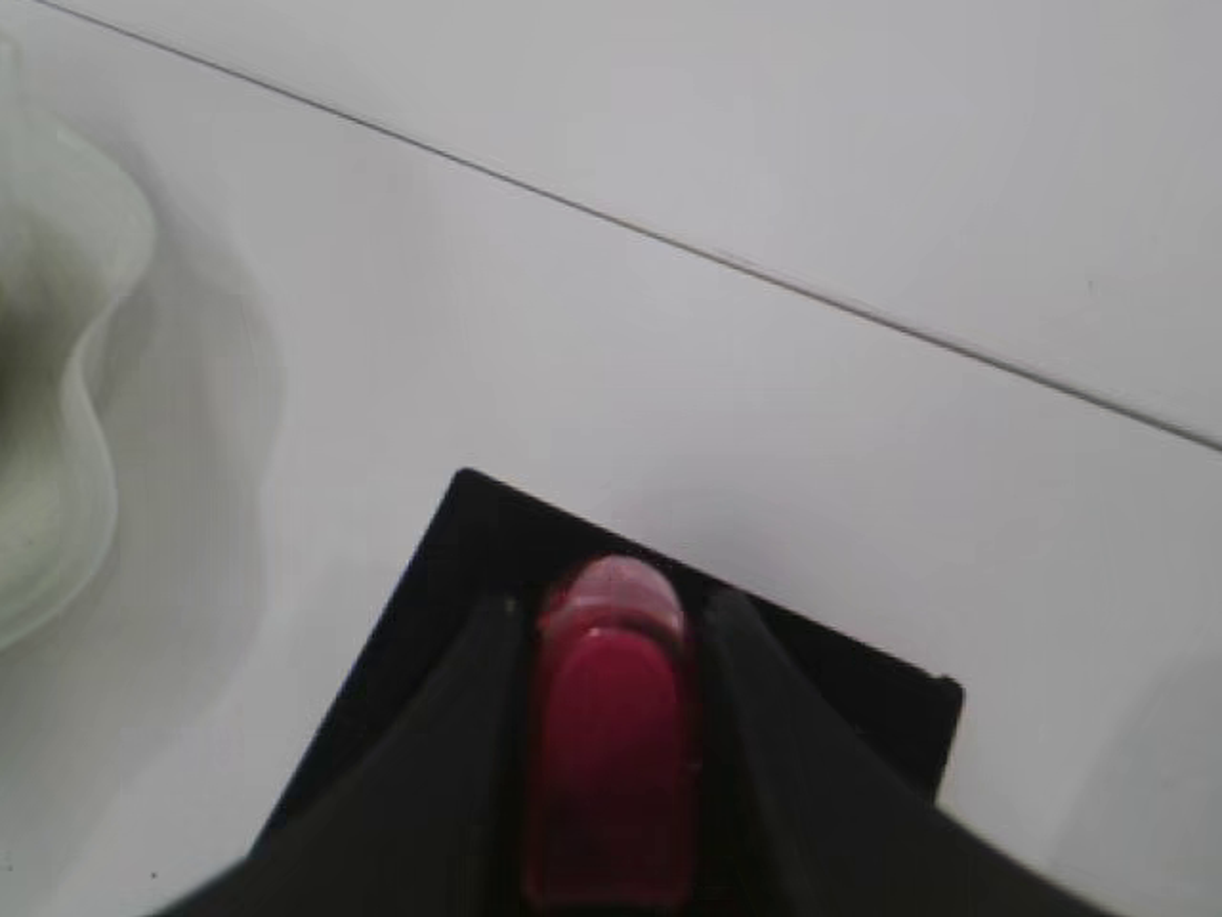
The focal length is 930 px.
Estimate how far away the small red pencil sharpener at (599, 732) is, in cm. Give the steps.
True size ≈ 1.8 cm
Opposite edges: (531, 731), (695, 735)
Apparent size = sqrt((695 - 531)^2 + (735 - 731)^2) = 164 px
Distance from the camera = focal length * true size / apparent size = 930 * 1.8 / 164 = 10.2 cm
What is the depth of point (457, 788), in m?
0.07
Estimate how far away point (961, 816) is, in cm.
20.9
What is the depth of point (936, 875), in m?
0.06
